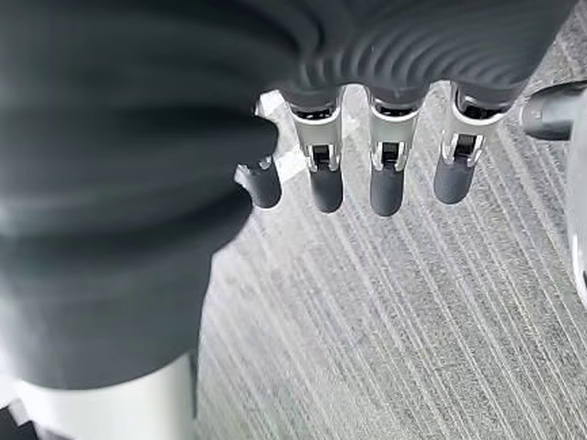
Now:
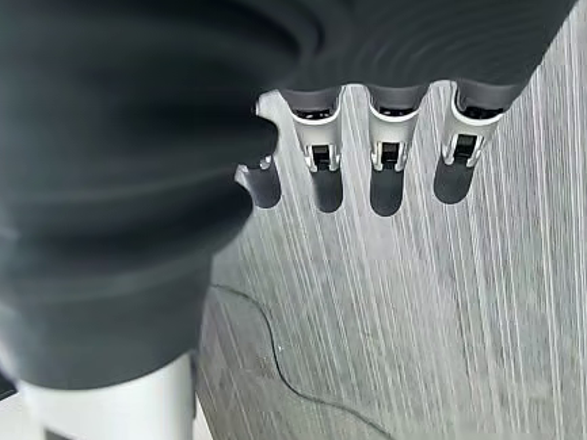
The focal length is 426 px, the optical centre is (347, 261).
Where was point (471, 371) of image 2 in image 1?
out of view
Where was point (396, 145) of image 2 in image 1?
on the gripper
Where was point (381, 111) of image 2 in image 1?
on the gripper
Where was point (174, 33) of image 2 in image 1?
on the gripper
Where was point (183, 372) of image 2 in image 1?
on the gripper
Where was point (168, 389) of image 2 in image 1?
on the gripper
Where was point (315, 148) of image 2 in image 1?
on the gripper
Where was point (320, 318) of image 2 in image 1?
out of view
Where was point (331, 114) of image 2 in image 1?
on the gripper
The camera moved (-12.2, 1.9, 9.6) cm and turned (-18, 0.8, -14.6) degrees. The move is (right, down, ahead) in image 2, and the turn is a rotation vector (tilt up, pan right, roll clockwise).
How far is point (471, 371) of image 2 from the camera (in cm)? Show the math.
In image 1: out of view, so can't triangulate
Depth by eye ≈ 85.0 cm
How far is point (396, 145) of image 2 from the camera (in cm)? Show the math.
In image 1: it moves with the camera, so can't triangulate
Depth by eye ≈ 16.0 cm
